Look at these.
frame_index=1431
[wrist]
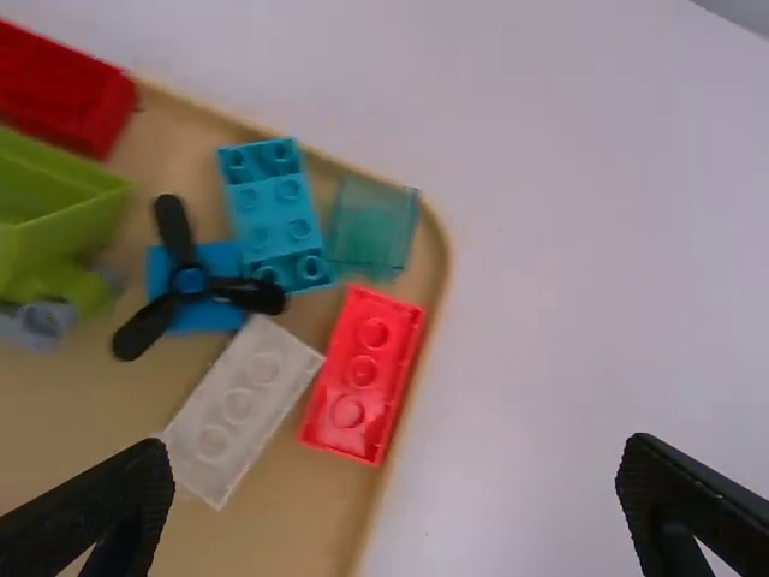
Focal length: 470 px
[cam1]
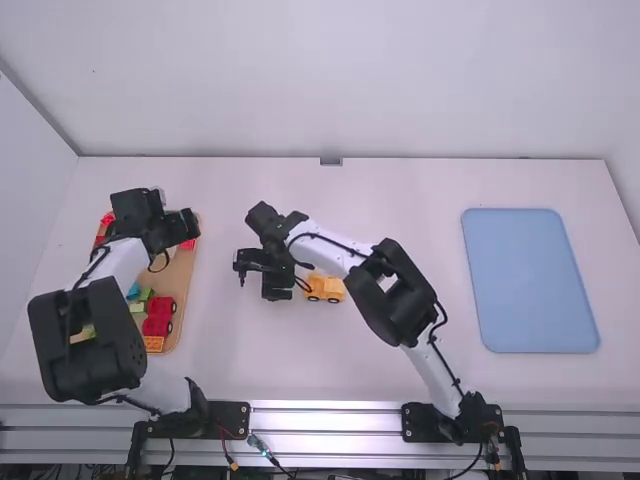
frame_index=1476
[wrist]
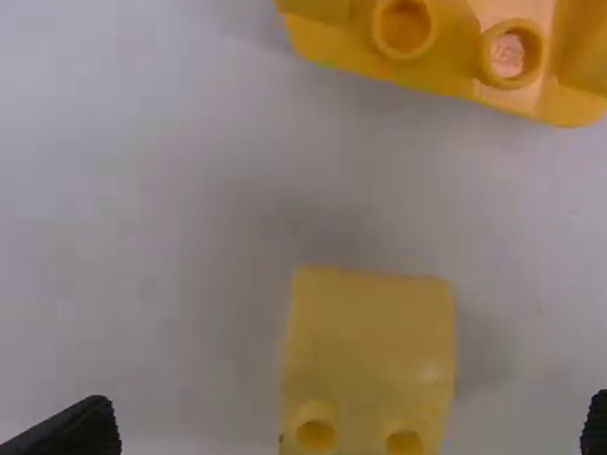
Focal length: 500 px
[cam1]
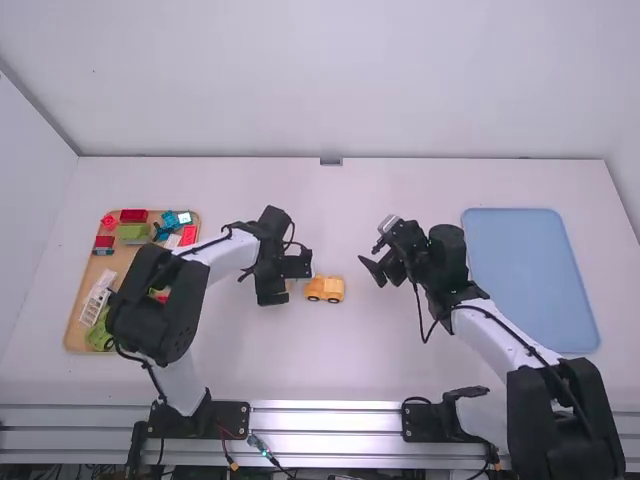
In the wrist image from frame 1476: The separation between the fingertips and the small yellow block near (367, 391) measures 1.3 centimeters.
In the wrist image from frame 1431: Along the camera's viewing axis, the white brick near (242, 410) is 17.3 centimeters out.
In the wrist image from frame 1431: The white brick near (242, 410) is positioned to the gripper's left.
